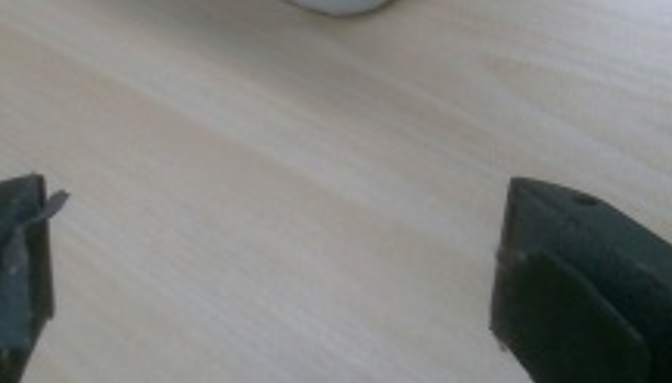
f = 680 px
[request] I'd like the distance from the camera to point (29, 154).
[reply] Looks like 204 millimeters.
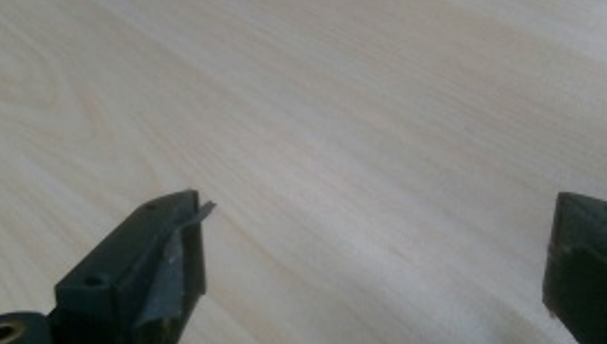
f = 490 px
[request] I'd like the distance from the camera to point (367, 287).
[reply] Looks like 135 millimeters.
